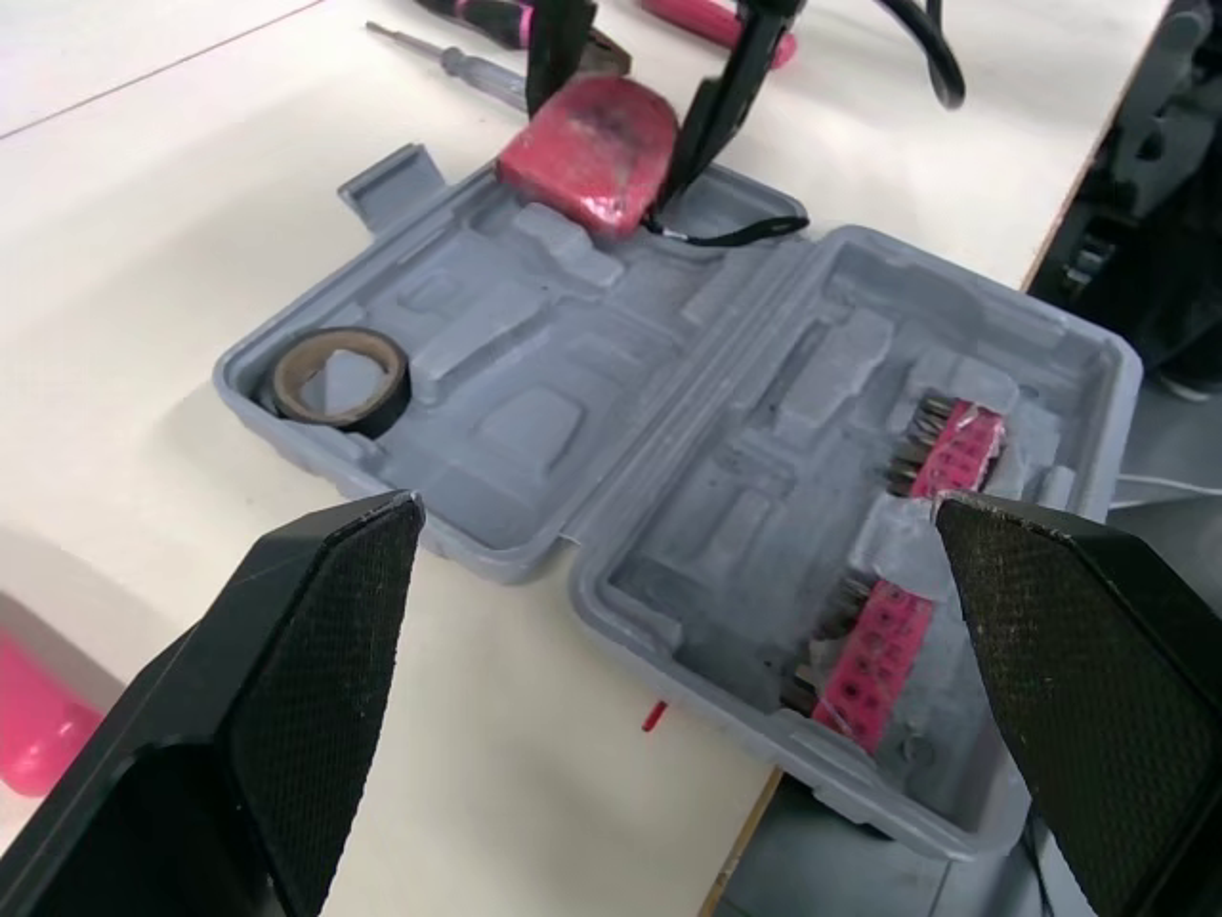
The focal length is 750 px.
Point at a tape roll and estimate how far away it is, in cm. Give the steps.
Pixel: (308, 354)
Opposite edges: (275, 362), (409, 393)
Apparent span = sqrt((409 - 275)^2 + (393 - 362)^2) = 138 px
True span ≈ 4.5 cm
Depth = focal length * true span / apparent span = 750 * 4.5 / 138 = 24.5 cm
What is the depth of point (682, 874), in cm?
16.4
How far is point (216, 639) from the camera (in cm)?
6.2
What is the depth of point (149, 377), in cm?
23.6
